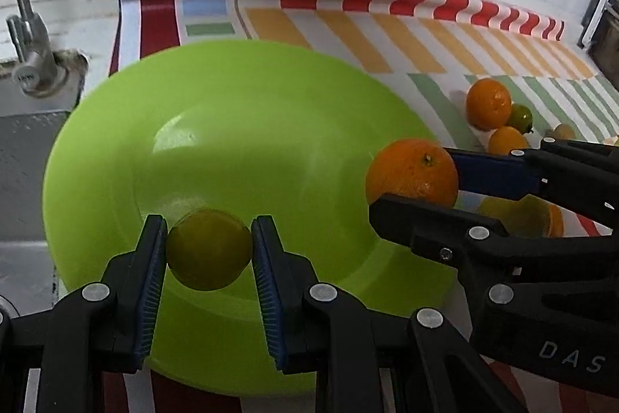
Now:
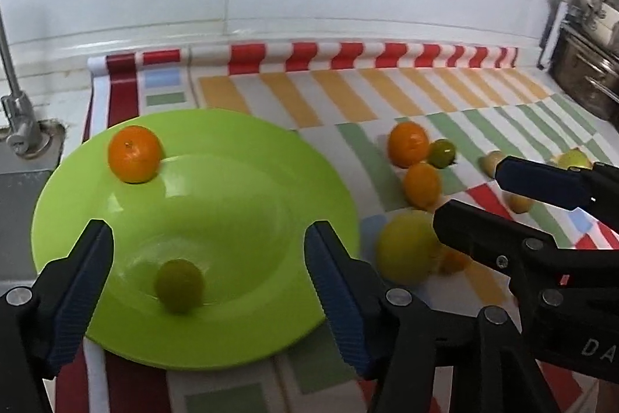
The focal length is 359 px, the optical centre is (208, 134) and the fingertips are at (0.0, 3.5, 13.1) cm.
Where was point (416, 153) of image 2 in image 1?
[499, 115]
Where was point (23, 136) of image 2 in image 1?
[33, 68]
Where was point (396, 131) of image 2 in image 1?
[476, 88]
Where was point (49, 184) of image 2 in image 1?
[65, 129]
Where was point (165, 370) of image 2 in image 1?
[237, 397]
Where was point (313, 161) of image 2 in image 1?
[396, 110]
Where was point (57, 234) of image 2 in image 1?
[74, 190]
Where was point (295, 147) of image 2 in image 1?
[375, 92]
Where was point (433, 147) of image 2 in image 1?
[513, 111]
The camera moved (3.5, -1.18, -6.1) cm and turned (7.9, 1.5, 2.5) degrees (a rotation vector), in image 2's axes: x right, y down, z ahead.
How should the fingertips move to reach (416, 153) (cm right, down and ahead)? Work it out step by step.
In image 1: (499, 115)
Lens distortion: too large to triangulate
Estimated depth ≈ 27.5 cm
Right of the camera ≈ 18.1 cm
Down from the camera ≈ 1.7 cm
Offset = (right, down, depth) - fingertips = (18.1, 1.7, 27.5) - (0.0, 3.5, 13.1) = (18.1, -1.8, 14.4) cm
If I closed now, would that point be between the fingertips? no
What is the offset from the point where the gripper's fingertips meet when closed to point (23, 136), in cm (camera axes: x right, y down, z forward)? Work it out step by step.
In image 1: (33, 68)
Lens distortion: too large to triangulate
Estimated depth ≈ 28.9 cm
Right of the camera ≈ -16.5 cm
Down from the camera ≈ 0.2 cm
Offset = (right, down, depth) - fingertips = (-16.5, 0.2, 28.9) - (0.0, 3.5, 13.1) = (-16.5, -3.3, 15.8) cm
If I closed now, would that point be between the fingertips? no
